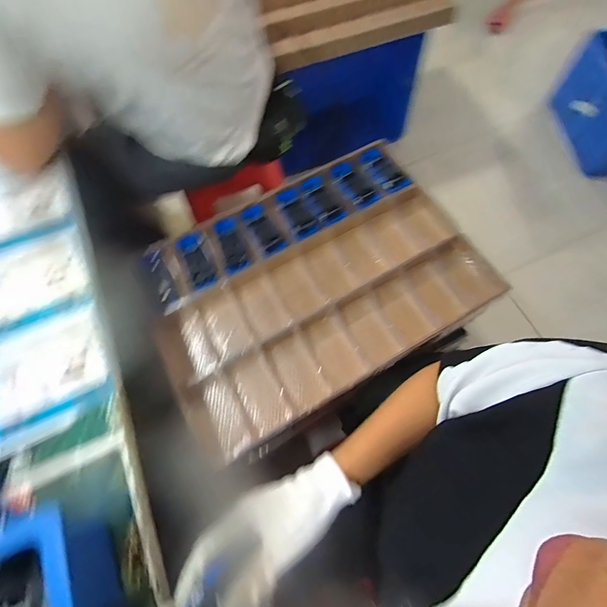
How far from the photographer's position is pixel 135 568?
39.5cm

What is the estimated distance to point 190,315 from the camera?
70.9cm

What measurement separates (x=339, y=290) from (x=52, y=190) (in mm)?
539

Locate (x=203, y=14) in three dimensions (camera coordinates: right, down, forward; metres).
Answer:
(-0.162, -0.473, 0.555)

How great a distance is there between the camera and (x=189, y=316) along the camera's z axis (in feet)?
2.325

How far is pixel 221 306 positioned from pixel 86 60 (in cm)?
44.8

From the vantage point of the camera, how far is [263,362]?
66.9 cm

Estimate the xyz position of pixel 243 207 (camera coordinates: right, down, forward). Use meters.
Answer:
(-0.131, -0.212, 0.760)

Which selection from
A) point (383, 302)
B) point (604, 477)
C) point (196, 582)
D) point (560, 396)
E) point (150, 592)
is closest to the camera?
point (604, 477)

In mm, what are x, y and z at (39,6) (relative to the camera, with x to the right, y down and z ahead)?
(-343, -388, 449)

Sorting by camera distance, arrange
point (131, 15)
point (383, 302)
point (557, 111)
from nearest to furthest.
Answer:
point (131, 15), point (383, 302), point (557, 111)

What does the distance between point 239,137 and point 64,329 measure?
1.671 feet

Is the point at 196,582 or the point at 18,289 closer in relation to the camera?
the point at 196,582

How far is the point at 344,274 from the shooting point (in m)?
0.738

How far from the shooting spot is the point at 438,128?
1.603m

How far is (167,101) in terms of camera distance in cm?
59.8

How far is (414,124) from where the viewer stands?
1.678 meters

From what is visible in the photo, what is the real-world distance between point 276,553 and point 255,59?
2.794 feet

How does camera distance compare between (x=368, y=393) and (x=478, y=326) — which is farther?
(x=478, y=326)

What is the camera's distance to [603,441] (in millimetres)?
187

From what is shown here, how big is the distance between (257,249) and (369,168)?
1.054ft

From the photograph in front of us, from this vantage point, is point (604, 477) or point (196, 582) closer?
point (604, 477)

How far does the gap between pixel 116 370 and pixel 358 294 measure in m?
0.439
